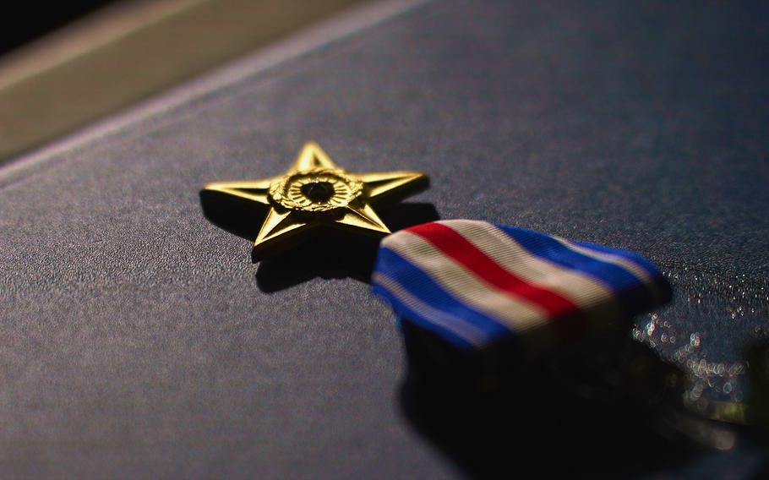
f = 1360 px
Question: Along whichever side is longest, how long is the gold star medal near <319, 198>, in meters?
Answer: 0.038 m.

